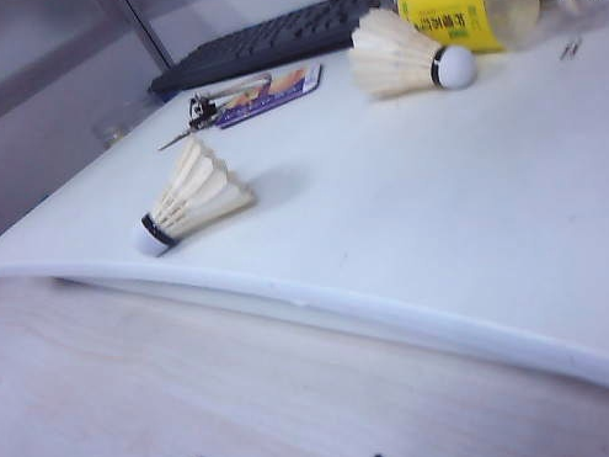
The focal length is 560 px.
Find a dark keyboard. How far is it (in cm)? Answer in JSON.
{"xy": [310, 31], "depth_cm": 58.8}
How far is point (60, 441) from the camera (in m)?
0.37
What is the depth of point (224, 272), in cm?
33.4
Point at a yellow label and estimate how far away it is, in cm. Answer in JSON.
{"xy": [442, 0], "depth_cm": 39.7}
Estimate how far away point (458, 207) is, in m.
0.28
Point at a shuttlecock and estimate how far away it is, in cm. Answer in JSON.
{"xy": [395, 59], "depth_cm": 39.1}
